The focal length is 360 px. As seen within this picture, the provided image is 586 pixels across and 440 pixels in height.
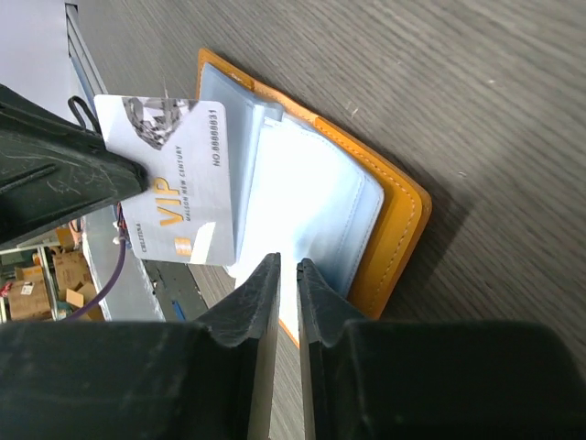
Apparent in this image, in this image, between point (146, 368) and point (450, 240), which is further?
point (450, 240)

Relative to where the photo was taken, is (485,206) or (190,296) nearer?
(485,206)

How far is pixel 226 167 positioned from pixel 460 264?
10.1 centimetres

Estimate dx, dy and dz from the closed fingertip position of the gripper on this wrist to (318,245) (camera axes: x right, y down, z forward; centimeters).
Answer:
(1.2, -0.8, -1.4)

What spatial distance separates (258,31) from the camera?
0.512 ft

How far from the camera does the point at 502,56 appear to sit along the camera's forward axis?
0.272ft

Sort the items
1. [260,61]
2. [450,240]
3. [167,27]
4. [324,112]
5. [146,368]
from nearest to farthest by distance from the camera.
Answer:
[146,368], [450,240], [324,112], [260,61], [167,27]

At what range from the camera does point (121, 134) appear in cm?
15.0

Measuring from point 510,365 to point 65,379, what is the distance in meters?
0.040

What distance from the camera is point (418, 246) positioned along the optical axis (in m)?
0.110

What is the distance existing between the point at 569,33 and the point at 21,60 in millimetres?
686

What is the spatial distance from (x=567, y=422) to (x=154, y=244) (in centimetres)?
18.0

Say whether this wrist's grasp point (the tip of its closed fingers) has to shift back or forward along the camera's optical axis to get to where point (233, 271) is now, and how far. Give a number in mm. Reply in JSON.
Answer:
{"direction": "forward", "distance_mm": 46}

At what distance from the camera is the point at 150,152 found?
0.505 feet

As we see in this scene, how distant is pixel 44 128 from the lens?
0.493ft

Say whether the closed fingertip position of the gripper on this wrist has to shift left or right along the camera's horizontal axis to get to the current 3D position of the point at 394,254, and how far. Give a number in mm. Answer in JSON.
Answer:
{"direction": "right", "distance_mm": 33}

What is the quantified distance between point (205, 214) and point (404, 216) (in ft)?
0.322

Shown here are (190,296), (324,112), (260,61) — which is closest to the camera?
(324,112)

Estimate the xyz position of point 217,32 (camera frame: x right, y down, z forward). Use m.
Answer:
(-0.040, -0.097, 0.185)

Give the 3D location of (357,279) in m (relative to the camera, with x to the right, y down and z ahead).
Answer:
(0.022, 0.020, 0.124)

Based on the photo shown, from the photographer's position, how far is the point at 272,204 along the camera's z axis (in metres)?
0.153

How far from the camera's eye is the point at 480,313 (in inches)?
3.86

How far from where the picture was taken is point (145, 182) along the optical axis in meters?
0.161

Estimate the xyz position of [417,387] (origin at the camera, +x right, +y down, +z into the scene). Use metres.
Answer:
(0.011, 0.015, 0.031)

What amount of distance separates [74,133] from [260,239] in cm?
9.4

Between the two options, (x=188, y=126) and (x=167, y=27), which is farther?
(x=167, y=27)

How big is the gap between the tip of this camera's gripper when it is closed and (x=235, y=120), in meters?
0.068
